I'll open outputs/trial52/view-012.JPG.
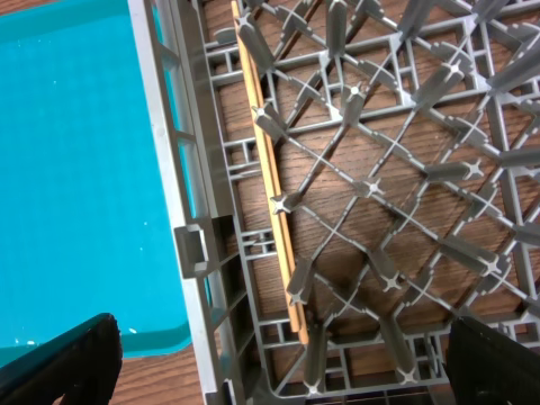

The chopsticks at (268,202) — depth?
0.280 metres
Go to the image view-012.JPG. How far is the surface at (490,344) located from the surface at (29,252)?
0.375 metres
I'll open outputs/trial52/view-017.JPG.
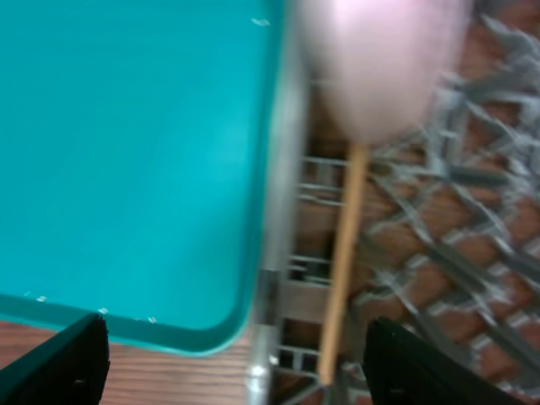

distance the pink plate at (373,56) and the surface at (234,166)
0.181 metres
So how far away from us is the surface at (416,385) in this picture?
0.073 metres
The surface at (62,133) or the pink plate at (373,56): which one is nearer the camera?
the pink plate at (373,56)
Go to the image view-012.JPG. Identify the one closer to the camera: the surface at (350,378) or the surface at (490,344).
the surface at (490,344)
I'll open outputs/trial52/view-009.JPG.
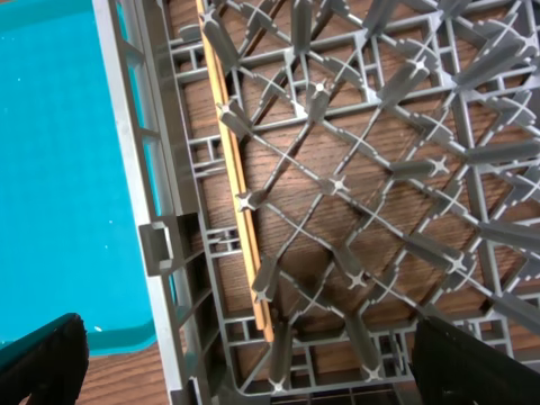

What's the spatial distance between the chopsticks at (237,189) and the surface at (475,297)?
0.207 metres
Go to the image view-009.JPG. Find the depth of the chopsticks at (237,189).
0.279 metres
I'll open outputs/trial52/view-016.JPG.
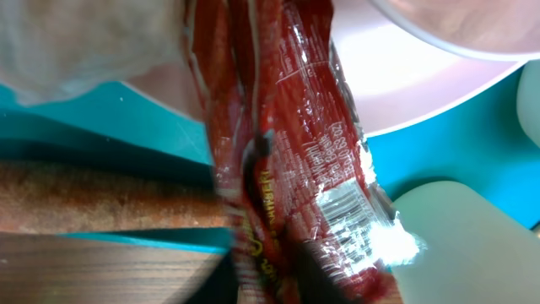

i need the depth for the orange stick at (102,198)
0.101 metres
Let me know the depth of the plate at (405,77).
0.102 metres
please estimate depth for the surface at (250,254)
0.072 metres
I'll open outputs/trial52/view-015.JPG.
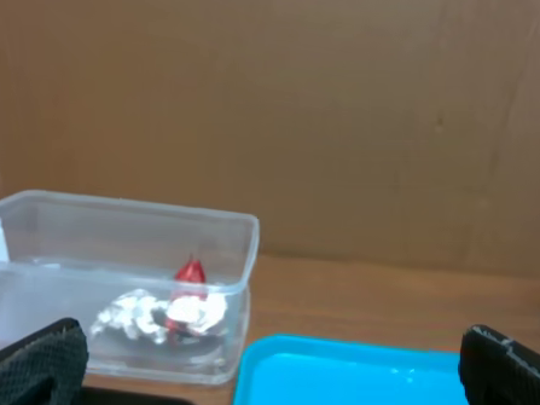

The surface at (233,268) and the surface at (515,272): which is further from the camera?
the surface at (515,272)
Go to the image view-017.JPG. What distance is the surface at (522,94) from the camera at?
0.260 metres
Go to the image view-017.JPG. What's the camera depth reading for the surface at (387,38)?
0.103 metres
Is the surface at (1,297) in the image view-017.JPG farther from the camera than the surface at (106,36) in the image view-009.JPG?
yes
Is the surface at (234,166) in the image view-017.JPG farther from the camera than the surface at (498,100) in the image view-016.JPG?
yes
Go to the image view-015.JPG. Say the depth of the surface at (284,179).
0.616 metres
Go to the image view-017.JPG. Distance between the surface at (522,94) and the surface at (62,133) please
0.337 metres
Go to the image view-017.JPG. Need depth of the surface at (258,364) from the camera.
0.212 metres
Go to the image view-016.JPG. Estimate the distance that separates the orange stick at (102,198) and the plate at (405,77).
0.122 metres
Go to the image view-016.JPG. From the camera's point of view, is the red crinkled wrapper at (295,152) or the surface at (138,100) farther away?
the surface at (138,100)
